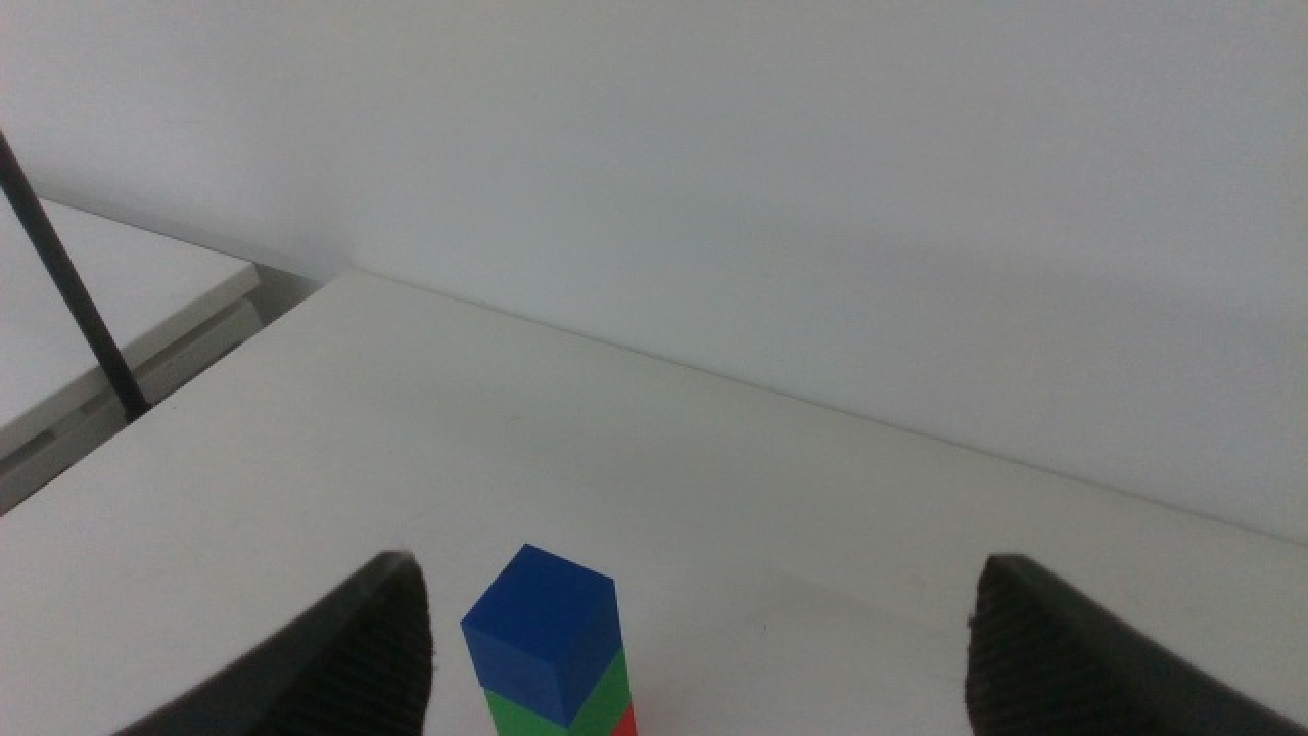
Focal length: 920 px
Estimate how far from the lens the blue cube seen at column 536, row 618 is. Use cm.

Roughly 38.9 centimeters

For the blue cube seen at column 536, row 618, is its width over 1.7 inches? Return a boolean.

True

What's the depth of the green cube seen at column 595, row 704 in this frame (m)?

Roughly 0.416 meters

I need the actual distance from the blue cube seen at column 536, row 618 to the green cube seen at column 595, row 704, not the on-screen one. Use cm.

Roughly 5.8 centimeters

